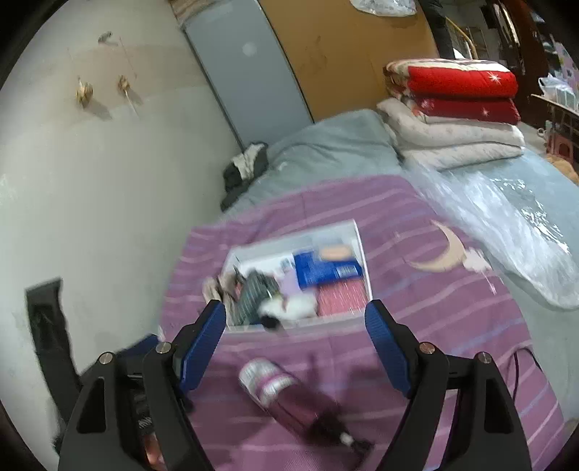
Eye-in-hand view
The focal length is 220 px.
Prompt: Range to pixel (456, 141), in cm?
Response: 54.7 centimetres

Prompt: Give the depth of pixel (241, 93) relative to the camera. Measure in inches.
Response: 37.6 inches

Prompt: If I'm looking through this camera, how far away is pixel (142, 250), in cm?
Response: 52.1 centimetres

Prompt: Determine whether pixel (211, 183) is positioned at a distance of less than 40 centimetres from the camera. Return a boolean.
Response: false

